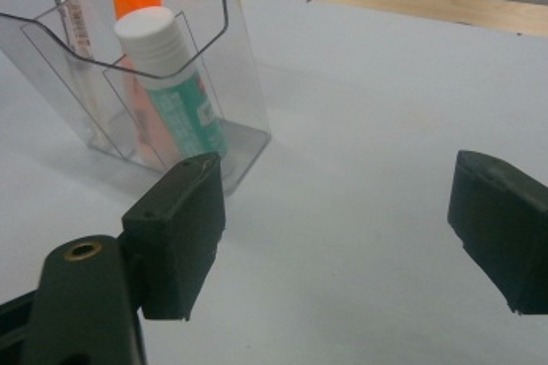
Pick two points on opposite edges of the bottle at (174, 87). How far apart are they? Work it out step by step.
True size ≈ 2.4 cm
Endpoints: (150, 98), (199, 76)
Apparent size = √((199 − 150)² + (98 − 76)²) = 54 px
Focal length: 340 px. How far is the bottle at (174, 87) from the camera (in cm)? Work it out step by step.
Distance = focal length × true size ÷ apparent size = 340 × 2.4 ÷ 54 = 15.1 cm
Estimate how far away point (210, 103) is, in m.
0.164
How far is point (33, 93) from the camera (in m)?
0.294
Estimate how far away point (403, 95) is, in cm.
25.5
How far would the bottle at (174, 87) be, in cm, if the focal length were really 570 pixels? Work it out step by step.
Distance = focal length × true size ÷ apparent size = 570 × 2.4 ÷ 54 = 25.3 cm
